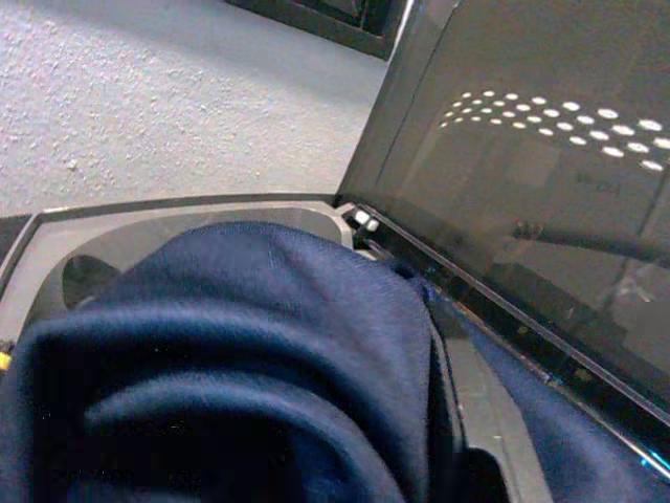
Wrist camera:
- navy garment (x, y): <263, 347>
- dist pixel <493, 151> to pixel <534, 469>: 31.8cm
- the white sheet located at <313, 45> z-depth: not in the image
